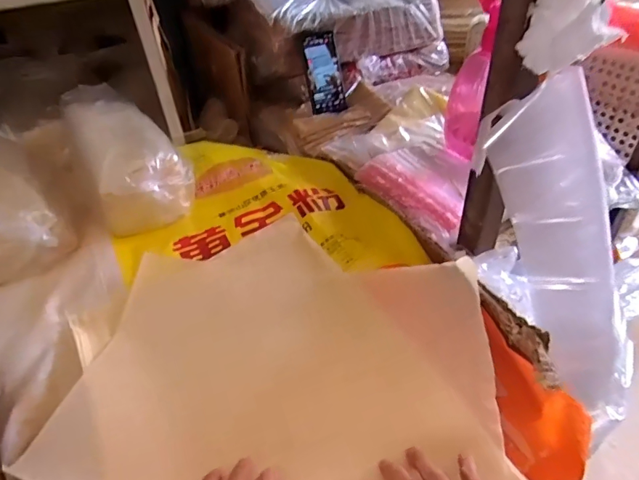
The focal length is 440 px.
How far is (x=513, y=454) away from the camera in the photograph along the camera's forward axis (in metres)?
0.464

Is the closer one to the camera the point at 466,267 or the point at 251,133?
the point at 466,267

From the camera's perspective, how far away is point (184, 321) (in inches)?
22.24

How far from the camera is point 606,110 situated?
3.375ft

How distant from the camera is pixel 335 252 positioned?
0.619 meters

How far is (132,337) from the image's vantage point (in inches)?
21.41

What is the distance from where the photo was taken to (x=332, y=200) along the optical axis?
2.367 feet

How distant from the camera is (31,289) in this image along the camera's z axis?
632mm

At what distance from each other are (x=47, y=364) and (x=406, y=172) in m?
0.559

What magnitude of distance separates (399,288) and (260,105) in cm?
65.1

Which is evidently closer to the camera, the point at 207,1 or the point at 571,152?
the point at 571,152

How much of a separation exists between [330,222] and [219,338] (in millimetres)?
240

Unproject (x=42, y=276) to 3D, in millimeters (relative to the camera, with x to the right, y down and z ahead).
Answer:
(-415, 55, 646)

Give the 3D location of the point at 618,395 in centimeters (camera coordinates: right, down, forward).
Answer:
(34.9, 18.1, 51.6)

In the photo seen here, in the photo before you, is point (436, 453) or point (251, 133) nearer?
point (436, 453)

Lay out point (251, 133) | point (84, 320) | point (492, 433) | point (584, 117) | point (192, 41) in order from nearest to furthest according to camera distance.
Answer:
point (584, 117) < point (492, 433) < point (84, 320) < point (251, 133) < point (192, 41)

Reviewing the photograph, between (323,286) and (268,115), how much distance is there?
52.6 centimetres

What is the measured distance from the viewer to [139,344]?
53.7 cm

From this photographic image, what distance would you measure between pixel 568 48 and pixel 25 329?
675 millimetres

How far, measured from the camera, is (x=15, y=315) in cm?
58.9

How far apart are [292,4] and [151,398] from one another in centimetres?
80.5

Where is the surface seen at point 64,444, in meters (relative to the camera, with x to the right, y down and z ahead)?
(-0.253, 0.202, 0.429)

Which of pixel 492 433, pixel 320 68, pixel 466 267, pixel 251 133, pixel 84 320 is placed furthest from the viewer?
pixel 251 133
